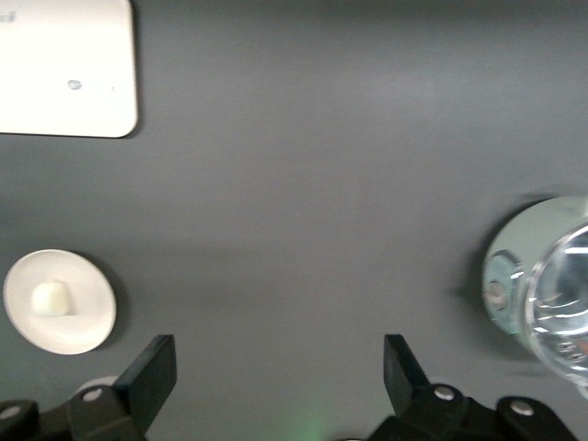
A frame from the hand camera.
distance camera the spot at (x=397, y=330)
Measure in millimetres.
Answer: Estimated at 622 millimetres.
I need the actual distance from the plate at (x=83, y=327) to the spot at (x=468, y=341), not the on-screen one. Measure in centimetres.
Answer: Roughly 69.2 centimetres.
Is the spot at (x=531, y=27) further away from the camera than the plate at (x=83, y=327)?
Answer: nope
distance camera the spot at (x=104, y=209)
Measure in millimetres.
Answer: It's 604 millimetres away.
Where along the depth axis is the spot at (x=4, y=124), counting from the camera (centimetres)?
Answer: I'd estimate 58.2 centimetres.
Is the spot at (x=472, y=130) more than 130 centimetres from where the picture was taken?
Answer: nope
